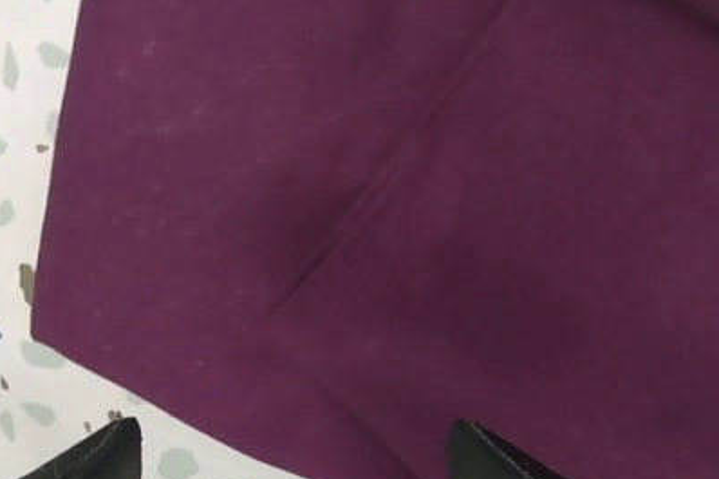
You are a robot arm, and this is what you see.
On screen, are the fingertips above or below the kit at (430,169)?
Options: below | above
below
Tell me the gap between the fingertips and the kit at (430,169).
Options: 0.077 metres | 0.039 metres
0.077 metres
